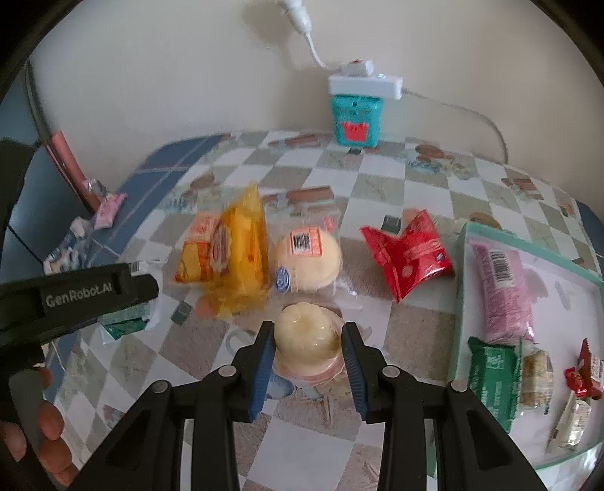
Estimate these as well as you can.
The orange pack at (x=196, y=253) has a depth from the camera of 21 cm.
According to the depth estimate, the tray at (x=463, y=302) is 15 cm from the camera.
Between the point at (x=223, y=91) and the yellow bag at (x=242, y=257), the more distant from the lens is the point at (x=223, y=91).
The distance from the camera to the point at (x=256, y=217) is 19 cm.
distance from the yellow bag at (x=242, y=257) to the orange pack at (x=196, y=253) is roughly 7 cm
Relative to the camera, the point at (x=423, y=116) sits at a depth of 31 cm.
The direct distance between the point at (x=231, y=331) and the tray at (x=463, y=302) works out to 20 cm.
